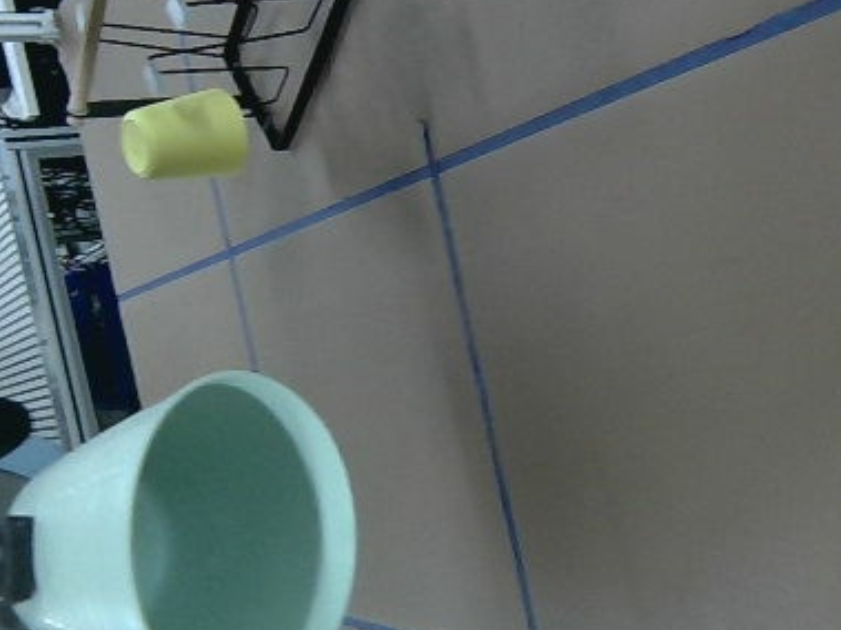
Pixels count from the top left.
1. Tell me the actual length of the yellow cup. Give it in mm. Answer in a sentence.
The span of the yellow cup along its longest direction is 100 mm.
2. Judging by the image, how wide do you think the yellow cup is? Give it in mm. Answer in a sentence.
The yellow cup has a width of 67 mm.
